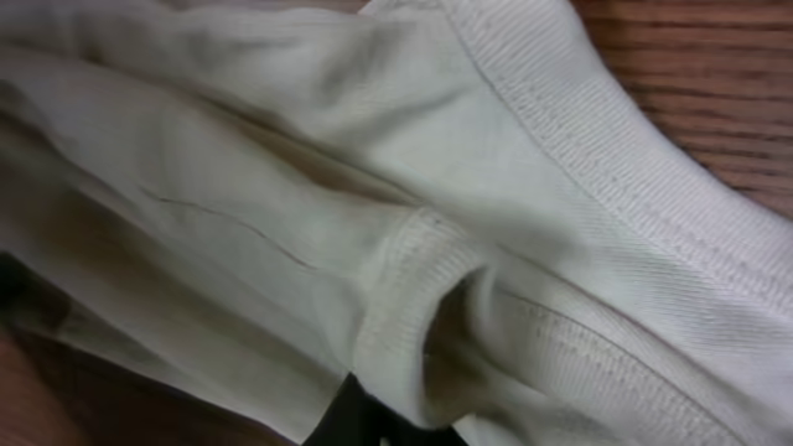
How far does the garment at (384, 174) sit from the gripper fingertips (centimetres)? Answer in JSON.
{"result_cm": 4.6}
